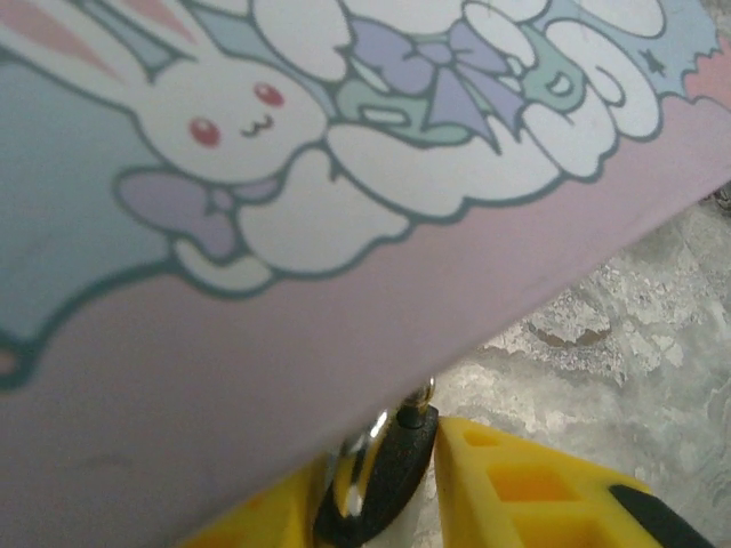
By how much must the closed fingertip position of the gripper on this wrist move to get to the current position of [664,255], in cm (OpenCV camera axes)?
(12.6, -4.4, 10.0)

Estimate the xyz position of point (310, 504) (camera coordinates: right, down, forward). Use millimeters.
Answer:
(-10, 39, 76)

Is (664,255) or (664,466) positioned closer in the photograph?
(664,466)

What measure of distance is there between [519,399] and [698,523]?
0.258 feet

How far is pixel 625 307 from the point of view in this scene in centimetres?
16.8

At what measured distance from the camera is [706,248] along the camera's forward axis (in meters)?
0.213

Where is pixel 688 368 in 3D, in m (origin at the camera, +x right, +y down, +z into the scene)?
(0.123, 0.036, 0.172)

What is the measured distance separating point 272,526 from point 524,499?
4.0 centimetres

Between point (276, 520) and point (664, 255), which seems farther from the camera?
point (664, 255)

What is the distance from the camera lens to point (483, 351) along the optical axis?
0.130m

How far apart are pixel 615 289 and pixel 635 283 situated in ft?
0.049

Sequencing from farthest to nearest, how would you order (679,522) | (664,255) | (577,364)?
(664,255), (577,364), (679,522)

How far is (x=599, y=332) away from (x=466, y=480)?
11.3cm

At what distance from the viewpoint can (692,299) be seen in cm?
19.1

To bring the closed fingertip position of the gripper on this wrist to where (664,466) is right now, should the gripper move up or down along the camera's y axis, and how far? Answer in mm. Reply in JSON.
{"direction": "down", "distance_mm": 28}

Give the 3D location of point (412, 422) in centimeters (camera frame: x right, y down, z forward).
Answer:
(0.8, 2.9, 8.7)

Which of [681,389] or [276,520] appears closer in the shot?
[276,520]

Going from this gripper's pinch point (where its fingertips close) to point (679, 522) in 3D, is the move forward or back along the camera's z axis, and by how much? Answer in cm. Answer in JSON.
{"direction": "back", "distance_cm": 3.8}

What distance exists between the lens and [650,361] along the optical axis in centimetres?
16.3

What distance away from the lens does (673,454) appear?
0.150 meters

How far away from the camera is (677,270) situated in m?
0.194

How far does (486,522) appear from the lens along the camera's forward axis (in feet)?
0.182

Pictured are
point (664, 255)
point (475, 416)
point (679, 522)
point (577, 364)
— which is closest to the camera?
point (679, 522)

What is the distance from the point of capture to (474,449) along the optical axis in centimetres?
7.4

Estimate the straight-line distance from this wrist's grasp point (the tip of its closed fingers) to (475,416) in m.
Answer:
0.039

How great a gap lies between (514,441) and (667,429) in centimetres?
11.3

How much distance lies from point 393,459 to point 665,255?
171 millimetres
